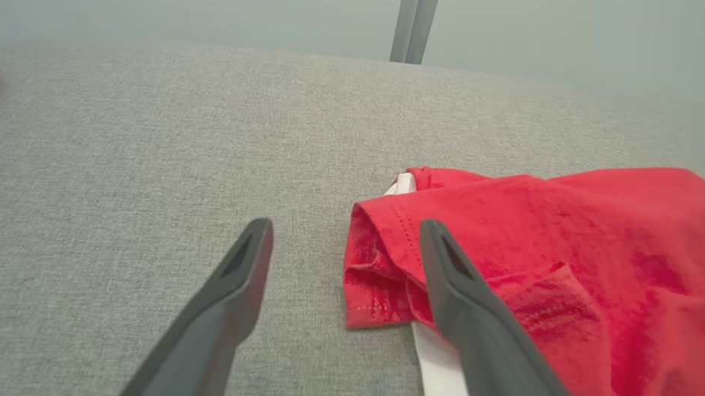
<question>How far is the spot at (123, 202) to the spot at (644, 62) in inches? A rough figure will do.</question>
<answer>38</answer>
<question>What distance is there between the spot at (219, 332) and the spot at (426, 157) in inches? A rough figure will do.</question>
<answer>8</answer>
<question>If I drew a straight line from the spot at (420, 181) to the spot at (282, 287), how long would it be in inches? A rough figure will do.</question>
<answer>4</answer>
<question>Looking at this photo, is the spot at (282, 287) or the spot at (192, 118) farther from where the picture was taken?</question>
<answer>spot at (192, 118)</answer>
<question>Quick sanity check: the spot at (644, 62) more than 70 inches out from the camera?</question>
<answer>nope</answer>
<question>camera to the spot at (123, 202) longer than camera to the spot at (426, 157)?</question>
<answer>nope</answer>
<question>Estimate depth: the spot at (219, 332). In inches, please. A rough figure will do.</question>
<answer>3</answer>
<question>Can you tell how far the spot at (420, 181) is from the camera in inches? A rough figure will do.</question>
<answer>8</answer>
